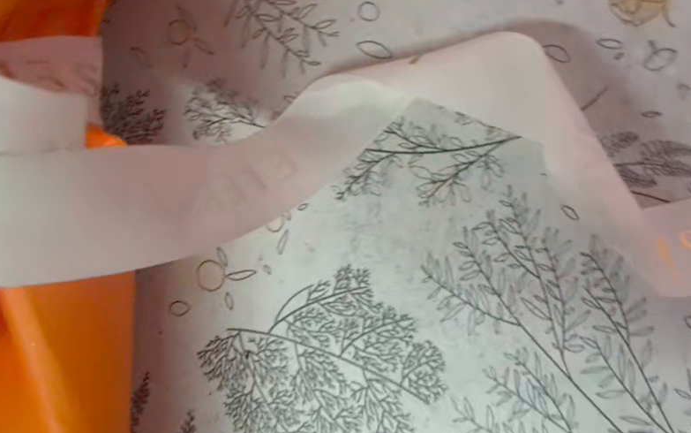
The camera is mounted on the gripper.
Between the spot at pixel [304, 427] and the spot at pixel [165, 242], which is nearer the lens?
the spot at pixel [165, 242]
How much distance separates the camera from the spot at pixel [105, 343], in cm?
18 cm
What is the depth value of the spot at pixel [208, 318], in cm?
21 cm
